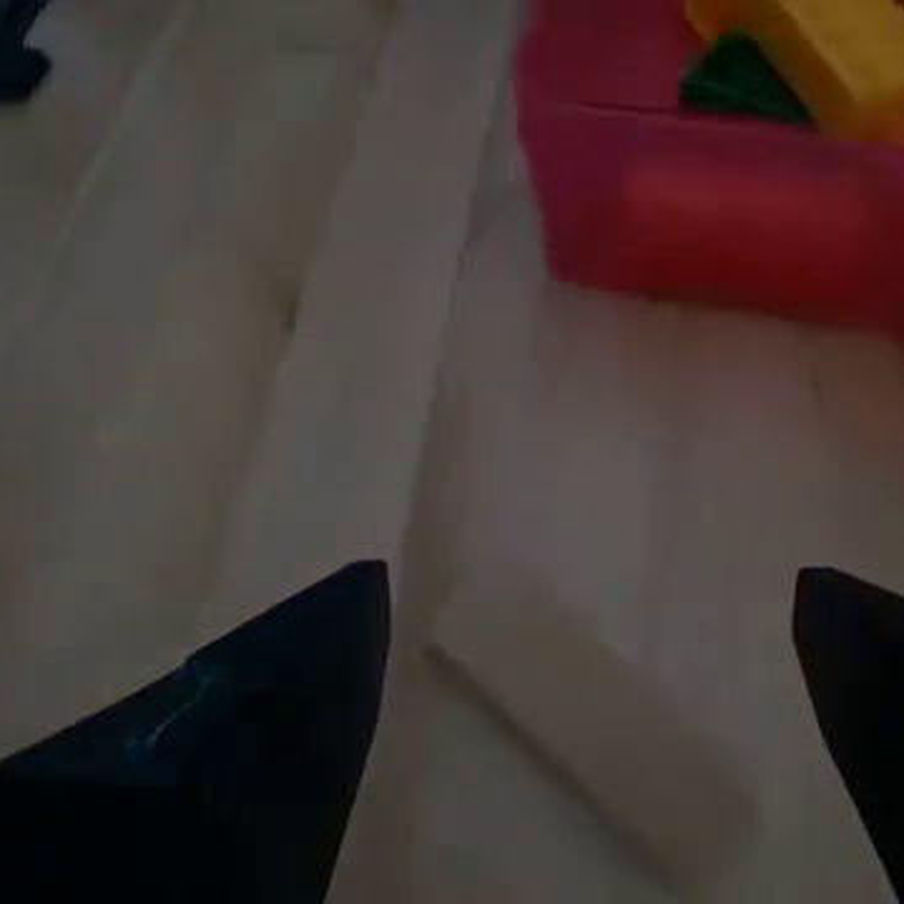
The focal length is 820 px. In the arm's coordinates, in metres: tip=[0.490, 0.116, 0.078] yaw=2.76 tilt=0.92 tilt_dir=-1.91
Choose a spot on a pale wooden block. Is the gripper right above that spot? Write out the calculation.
Pale wooden block: at (593, 716)
Where the gripper would land: (596, 743)
Offset right in the picture ≈ 0.000 m
Offset up in the picture ≈ 0.006 m
Picture right, in the arm's axes = (cos(yaw), sin(yaw)) = (cos(2.76), sin(2.76)) = (-0.928, 0.372)
Picture up, in the arm's axes = (-sin(yaw), cos(yaw)) = (-0.372, -0.928)
Move = offset right · picture right + offset up · picture up = 0.000 · (-0.928, 0.372) + 0.006 · (-0.372, -0.928) = (-0.002, -0.006) m
Goal = tip + move = (0.490, 0.116) + (-0.002, -0.006) = (0.488, 0.110) m
Distance to move = √((-0.002)² + (-0.006)²) = 0.006 m
Lined up (within 0.02 m)? 0.006 < 0.02, so yes
